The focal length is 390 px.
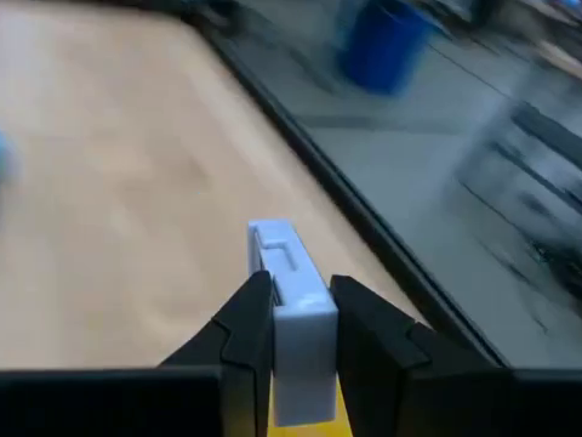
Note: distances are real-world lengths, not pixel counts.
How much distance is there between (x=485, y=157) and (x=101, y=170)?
9.118ft

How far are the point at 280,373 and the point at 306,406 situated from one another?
0.013 m

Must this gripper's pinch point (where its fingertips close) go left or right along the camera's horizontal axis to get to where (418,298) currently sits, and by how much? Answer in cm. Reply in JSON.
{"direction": "right", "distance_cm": 10.0}

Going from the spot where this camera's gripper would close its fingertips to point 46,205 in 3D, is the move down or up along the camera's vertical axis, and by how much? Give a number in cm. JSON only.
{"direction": "up", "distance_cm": 2.9}

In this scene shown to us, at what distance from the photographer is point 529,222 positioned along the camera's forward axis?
261.0cm

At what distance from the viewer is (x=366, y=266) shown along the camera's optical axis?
1.101 feet

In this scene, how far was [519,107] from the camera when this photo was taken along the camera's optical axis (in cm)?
245.2

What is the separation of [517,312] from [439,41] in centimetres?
377.5

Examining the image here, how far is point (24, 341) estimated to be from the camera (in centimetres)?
19.3

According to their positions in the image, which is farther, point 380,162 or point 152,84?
point 380,162

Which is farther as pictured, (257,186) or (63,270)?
(257,186)

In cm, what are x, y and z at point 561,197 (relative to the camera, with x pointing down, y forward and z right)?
(-13.2, 258.0, 168.1)

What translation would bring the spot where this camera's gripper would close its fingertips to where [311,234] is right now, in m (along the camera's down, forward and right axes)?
(-0.006, 0.230, 0.015)

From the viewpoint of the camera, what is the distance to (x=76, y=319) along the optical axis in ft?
0.692

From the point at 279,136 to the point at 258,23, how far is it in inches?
132.66

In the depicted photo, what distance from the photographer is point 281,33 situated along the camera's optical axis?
136.02 inches

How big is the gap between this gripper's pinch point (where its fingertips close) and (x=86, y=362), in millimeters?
151

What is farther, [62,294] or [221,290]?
[221,290]

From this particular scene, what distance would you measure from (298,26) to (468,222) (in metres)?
2.338

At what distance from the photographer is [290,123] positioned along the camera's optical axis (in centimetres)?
44.6

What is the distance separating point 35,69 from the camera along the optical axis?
0.373m

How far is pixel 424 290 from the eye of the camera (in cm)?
31.9

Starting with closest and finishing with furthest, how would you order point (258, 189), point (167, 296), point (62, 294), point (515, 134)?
point (62, 294), point (167, 296), point (258, 189), point (515, 134)

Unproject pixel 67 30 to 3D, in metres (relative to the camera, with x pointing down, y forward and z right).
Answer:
(-0.226, 0.455, -0.270)

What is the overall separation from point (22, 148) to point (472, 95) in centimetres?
441.3

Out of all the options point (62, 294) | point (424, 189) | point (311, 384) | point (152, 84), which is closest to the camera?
point (311, 384)

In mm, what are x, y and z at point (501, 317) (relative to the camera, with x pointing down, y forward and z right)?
(437, 1805, 925)
